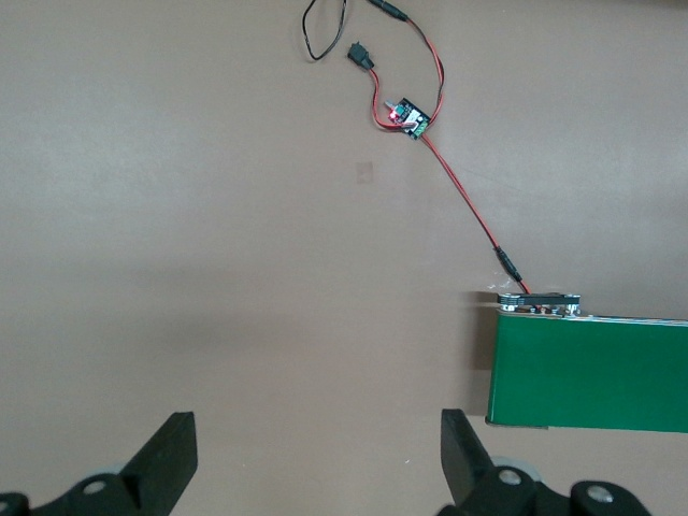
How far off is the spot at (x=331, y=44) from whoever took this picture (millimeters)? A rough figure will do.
562
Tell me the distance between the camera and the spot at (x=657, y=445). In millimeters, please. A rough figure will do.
634
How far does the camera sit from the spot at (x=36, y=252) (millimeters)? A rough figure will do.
592
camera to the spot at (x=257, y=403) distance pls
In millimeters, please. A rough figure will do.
622
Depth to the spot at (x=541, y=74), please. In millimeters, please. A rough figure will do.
569
